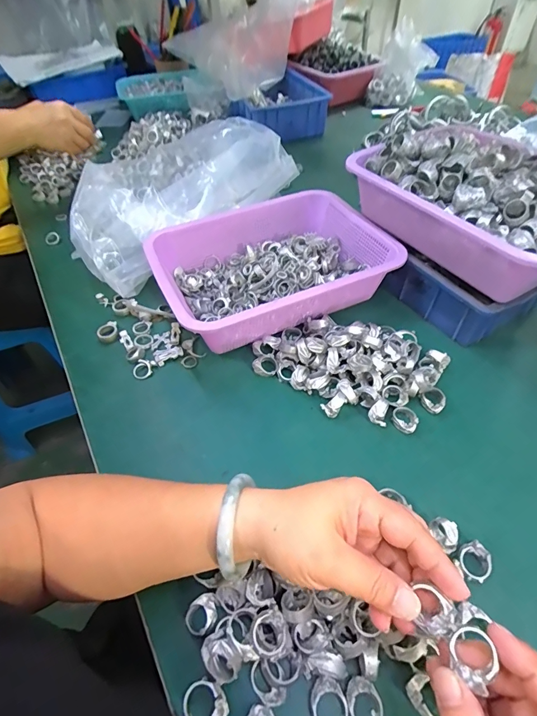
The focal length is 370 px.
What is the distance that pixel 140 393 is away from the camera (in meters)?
0.43

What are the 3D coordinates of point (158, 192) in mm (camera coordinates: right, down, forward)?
(-169, -254, 567)

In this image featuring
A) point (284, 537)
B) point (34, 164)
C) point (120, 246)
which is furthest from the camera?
point (34, 164)

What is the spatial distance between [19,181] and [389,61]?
38.66 inches

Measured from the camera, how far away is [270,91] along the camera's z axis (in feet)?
3.36

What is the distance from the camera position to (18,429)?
105.7 centimetres

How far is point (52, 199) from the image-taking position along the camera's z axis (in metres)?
0.71

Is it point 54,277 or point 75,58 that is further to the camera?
point 75,58

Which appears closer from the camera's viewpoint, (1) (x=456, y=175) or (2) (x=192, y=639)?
(2) (x=192, y=639)

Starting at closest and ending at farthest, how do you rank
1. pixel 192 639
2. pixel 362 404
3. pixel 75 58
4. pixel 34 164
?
pixel 192 639
pixel 362 404
pixel 34 164
pixel 75 58

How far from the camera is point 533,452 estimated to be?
378 millimetres

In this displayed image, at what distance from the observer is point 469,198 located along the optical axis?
398 mm

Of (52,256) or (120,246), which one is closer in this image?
(120,246)

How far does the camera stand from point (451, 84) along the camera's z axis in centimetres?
128.9

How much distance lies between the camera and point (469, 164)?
1.410ft

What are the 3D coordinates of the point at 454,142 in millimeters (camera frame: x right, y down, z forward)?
(220, -255, 437)

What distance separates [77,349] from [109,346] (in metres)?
0.04

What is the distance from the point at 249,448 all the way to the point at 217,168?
17.04 inches

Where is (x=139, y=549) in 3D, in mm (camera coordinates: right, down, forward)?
(-92, 136, 263)

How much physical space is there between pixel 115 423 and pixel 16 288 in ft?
1.92

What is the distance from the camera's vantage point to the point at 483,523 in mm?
334

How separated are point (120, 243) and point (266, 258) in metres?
0.21

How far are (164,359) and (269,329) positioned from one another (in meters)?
0.14
